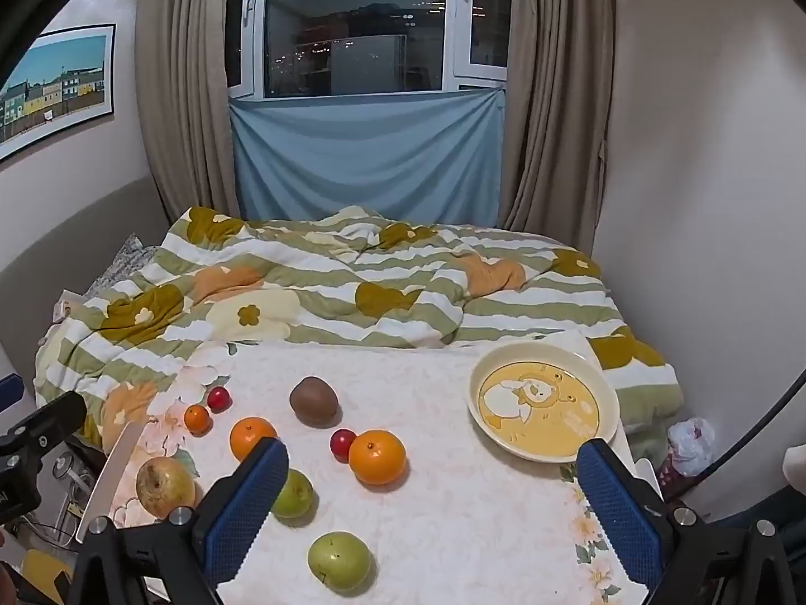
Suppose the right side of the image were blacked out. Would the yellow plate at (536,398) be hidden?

yes

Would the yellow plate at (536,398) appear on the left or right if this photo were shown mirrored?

left

